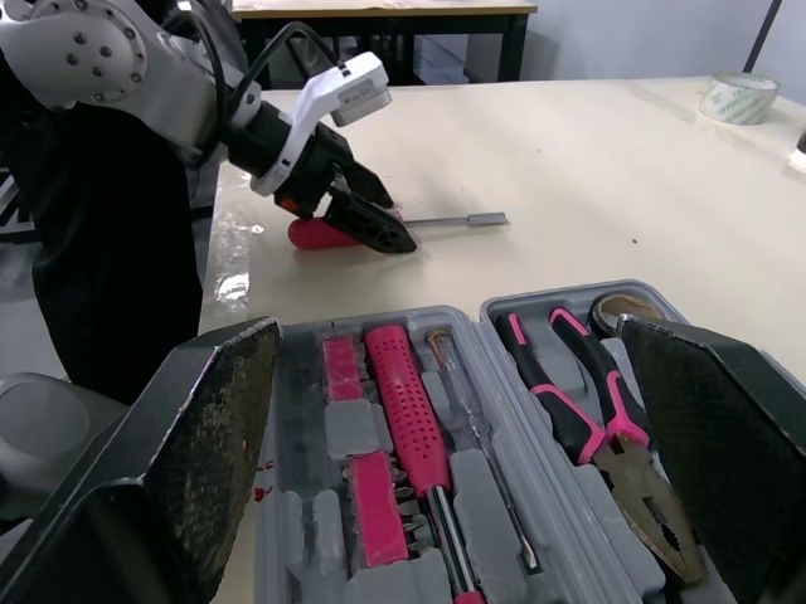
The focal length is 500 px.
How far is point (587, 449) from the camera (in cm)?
22.2
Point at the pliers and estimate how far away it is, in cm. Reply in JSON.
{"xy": [617, 447], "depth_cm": 22.7}
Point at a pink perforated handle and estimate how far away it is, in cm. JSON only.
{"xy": [409, 414], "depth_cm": 23.3}
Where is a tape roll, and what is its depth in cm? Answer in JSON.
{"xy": [739, 100], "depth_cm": 63.1}
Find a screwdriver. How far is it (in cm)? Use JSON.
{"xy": [311, 233], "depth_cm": 35.9}
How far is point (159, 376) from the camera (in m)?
0.07
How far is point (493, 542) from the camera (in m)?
0.19
